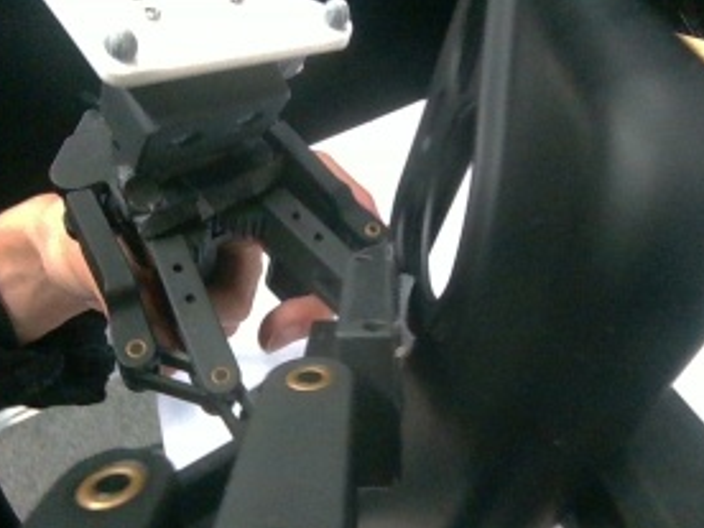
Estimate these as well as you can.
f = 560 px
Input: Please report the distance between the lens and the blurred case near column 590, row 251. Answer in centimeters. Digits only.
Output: 5.2
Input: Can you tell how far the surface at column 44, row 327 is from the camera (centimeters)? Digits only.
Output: 27.6
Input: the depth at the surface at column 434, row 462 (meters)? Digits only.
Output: 0.082
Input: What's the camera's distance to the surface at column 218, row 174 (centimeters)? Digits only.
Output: 17.3
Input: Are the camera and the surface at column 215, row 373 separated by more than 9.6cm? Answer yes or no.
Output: yes
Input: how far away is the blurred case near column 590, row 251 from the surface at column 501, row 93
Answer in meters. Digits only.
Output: 0.023
